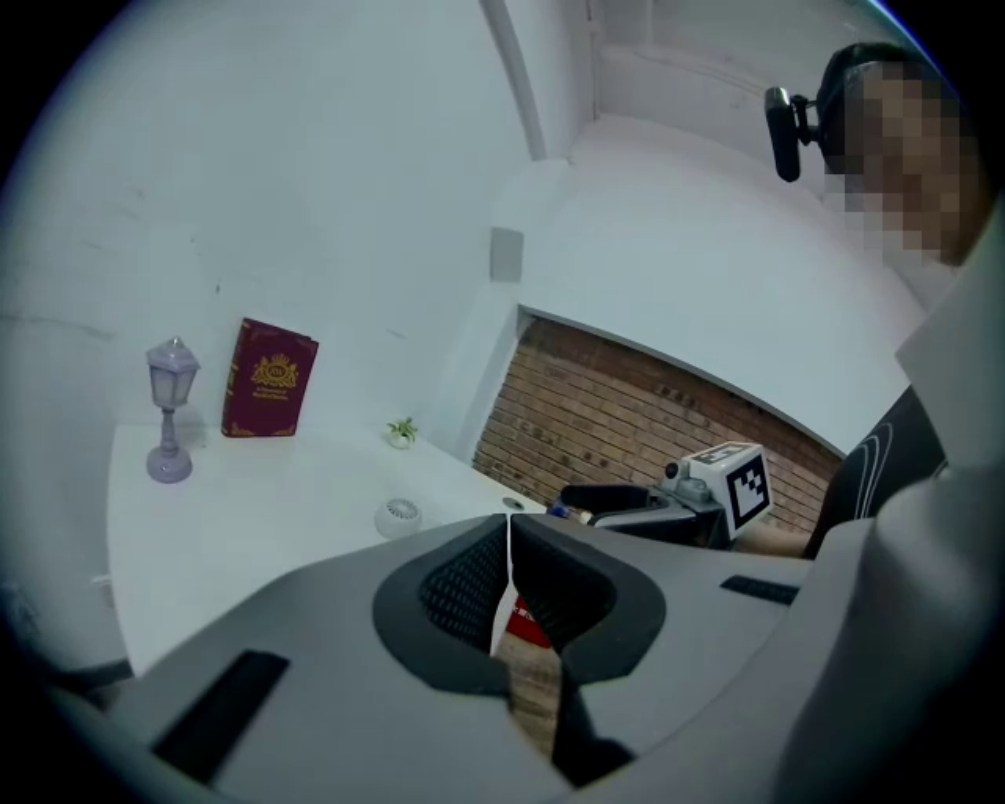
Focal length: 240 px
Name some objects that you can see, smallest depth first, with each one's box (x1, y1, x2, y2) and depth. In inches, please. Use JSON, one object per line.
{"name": "white round device", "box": [374, 498, 422, 539], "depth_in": 12.8}
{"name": "small green potted plant", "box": [386, 418, 418, 449], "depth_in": 24.9}

